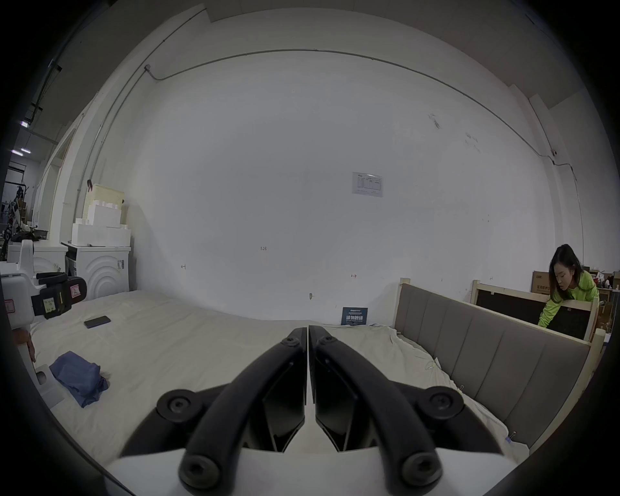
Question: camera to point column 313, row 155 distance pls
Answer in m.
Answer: Approx. 1.203 m.

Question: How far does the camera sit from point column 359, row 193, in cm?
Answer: Approx. 120.3 cm.

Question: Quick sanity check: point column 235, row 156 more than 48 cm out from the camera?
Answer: Yes.

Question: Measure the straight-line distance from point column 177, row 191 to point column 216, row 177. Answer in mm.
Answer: Approx. 387 mm.

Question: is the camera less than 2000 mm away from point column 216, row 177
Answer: Yes.

